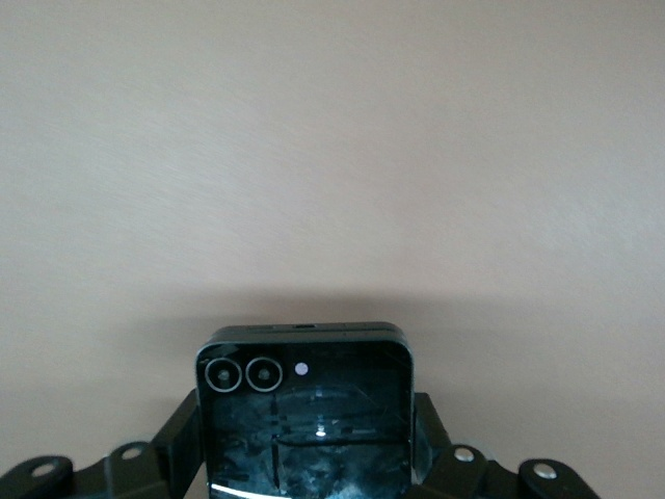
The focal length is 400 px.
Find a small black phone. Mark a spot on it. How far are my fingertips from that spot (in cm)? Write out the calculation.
Where the fingertips would meet: at (310, 406), depth: about 16.4 cm
Small black phone: at (306, 404), depth: about 12.9 cm
Forward = object depth - fingertip depth = 12.9 - 16.4 = -3.5 cm
Right of the fingertips: about 0.1 cm
Down from the fingertips: about -1.4 cm
Straight-line distance = sqrt(forward^2 + right^2 + down^2) = sqrt((-3.5)^2 + 0.1^2 + (-1.4)^2) = 3.8 cm
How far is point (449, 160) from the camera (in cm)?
19.7
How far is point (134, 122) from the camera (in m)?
0.181
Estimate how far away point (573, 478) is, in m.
0.097
